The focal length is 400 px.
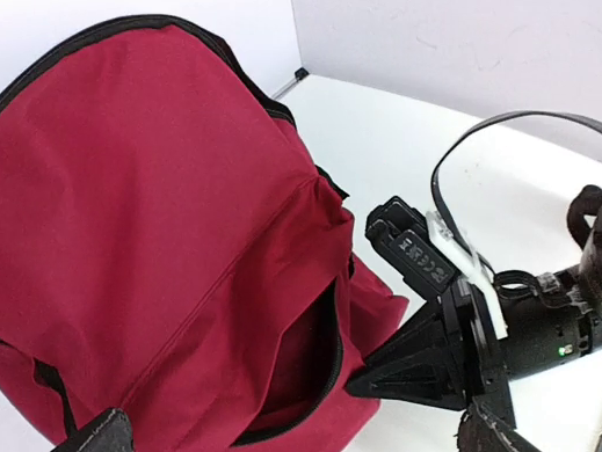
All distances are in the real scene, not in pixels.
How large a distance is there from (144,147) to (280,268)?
10.5 cm

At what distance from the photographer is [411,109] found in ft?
2.342

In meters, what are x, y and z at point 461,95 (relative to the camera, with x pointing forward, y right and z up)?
(0.694, 0.309, 0.253)

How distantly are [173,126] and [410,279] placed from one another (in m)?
0.158

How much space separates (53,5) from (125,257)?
1.429ft

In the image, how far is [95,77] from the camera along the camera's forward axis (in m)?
0.192

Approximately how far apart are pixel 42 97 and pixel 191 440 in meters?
0.204

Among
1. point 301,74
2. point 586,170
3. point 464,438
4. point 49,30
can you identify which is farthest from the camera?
point 301,74

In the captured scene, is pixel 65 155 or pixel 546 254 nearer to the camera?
pixel 65 155

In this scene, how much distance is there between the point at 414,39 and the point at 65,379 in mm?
743

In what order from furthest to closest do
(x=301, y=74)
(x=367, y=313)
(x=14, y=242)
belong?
(x=301, y=74) > (x=367, y=313) > (x=14, y=242)

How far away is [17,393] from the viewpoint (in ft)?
0.594

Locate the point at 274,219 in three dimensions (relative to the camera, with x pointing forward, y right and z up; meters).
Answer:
(0.249, -0.017, 0.004)

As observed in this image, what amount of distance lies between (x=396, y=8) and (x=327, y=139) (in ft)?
0.941

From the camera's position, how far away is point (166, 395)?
0.188 meters

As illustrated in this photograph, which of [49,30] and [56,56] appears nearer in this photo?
[56,56]

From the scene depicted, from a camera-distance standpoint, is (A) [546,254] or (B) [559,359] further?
(A) [546,254]

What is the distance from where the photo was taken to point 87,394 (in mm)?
180

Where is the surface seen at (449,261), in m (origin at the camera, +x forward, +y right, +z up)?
(0.191, 0.076, -0.018)

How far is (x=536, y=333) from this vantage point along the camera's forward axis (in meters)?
0.191

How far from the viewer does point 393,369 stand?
9.06 inches

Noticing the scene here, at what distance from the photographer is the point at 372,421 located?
378 mm

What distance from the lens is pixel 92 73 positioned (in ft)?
0.625
